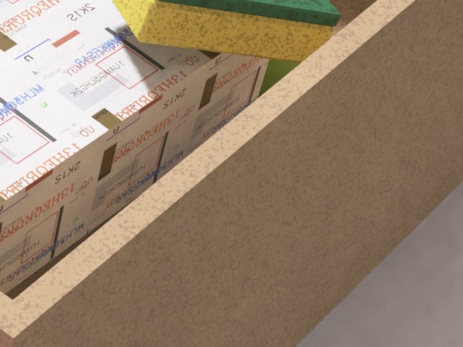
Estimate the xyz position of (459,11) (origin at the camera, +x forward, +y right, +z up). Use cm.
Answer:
(64.9, 9.3, 6.6)

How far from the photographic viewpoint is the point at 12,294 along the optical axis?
70.3 cm

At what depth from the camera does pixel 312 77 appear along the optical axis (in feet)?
1.86

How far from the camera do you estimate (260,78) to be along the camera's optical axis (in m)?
0.71

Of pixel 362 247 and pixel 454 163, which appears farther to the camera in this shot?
pixel 454 163

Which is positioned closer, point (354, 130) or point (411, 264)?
point (354, 130)

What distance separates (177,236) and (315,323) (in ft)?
0.60

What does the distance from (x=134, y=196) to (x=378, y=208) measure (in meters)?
0.11

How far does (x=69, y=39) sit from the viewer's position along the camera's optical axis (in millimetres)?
639

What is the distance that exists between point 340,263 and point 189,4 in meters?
0.15

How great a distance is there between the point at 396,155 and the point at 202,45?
106 mm

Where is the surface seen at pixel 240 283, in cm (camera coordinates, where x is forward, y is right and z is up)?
(60.6, 0.3, -4.2)

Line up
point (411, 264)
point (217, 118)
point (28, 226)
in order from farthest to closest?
point (411, 264), point (217, 118), point (28, 226)

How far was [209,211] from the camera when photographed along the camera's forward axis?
1.798 feet

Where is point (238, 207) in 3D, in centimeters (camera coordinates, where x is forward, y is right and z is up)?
(56.7, 0.2, -1.2)

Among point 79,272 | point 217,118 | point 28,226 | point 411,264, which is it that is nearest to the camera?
point 79,272

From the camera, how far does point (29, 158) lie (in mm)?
589

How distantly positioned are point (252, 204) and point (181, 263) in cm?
4.0

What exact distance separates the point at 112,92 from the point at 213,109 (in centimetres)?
7.2

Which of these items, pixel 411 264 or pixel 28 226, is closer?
pixel 28 226

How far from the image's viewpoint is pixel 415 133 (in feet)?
2.24

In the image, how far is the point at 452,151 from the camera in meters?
0.74

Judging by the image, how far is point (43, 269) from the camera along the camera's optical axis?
71.5 centimetres
